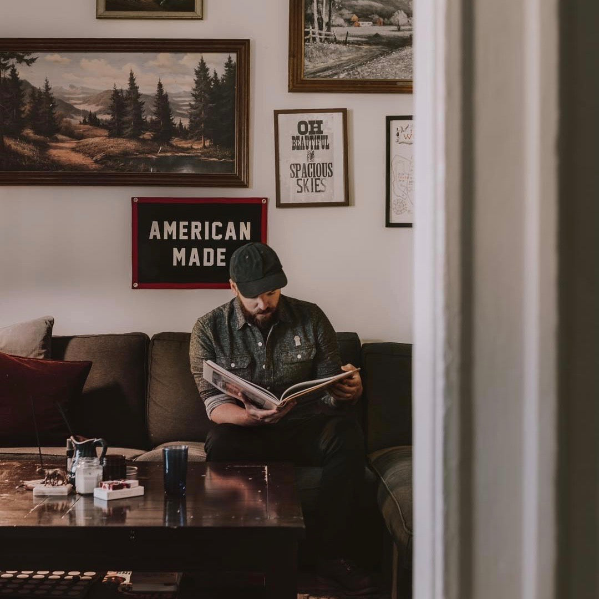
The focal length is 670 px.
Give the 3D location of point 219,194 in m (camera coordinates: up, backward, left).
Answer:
(0.49, -3.15, 0.38)

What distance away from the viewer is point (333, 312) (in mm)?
3125

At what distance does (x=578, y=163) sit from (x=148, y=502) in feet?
4.90

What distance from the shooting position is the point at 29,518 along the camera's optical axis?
1.46m

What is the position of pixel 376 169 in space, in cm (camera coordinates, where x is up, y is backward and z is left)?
(61, -313, -36)

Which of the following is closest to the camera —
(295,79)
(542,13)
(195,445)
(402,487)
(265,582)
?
(542,13)

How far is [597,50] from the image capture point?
0.31 m

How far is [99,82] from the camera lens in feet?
10.3

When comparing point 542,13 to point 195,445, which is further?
point 195,445

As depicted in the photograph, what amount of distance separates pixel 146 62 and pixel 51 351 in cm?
140

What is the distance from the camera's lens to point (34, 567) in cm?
142

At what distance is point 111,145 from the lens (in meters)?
3.14

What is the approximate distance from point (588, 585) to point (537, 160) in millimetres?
195

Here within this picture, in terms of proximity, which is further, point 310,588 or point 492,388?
point 310,588

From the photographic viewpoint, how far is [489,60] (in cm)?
31

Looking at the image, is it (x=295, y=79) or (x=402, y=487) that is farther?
(x=295, y=79)

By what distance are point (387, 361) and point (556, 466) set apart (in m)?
2.45

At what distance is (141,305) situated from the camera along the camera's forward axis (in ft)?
10.3

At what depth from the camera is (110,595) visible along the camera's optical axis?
5.21 feet

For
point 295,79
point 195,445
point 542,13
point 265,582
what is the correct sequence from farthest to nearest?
point 295,79 > point 195,445 > point 265,582 > point 542,13

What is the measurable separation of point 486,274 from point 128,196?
3011mm

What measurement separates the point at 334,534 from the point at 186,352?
103cm

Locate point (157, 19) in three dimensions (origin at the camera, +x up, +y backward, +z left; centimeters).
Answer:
(132, -313, 66)
